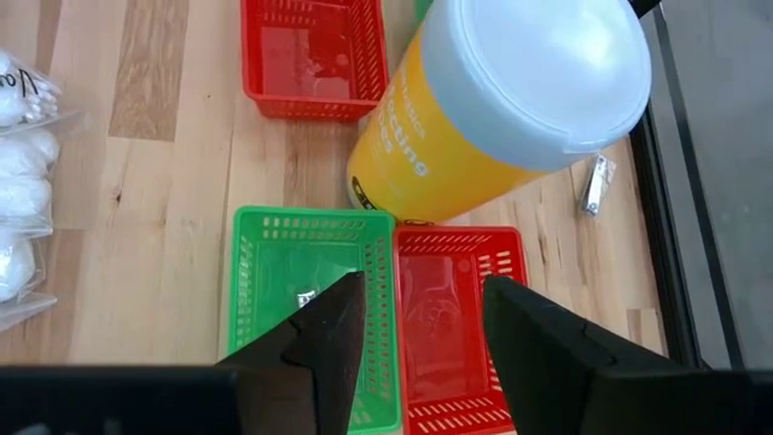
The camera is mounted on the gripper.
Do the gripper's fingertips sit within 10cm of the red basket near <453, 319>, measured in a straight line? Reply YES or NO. NO.
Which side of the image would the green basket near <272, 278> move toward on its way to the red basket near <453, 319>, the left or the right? right
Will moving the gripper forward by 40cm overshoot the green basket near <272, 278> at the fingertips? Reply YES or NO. YES.
